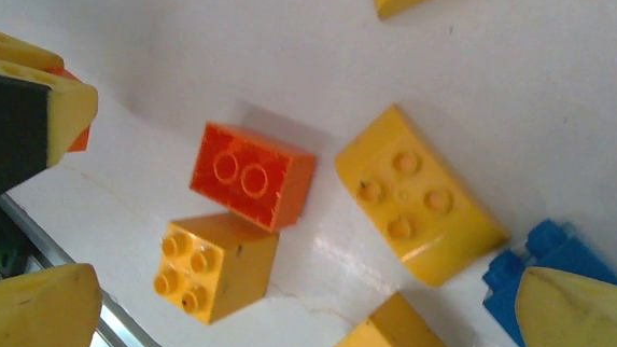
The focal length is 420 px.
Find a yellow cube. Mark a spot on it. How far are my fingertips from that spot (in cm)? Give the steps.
Where the fingertips would meet: pixel (308, 287), depth ≈ 9.4 cm
Yellow cube: pixel (213, 265), depth ≈ 16.0 cm
Forward = object depth - fingertip depth = 16.0 - 9.4 = 6.6 cm
Right of the fingertips ≈ -3.5 cm
Down from the fingertips ≈ 1.6 cm
Total distance = sqrt(forward^2 + right^2 + down^2) = sqrt(6.6^2 + (-3.5)^2 + 1.6^2) = 7.6 cm
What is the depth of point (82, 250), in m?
0.26
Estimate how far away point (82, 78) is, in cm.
27.2
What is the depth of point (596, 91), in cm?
13.4
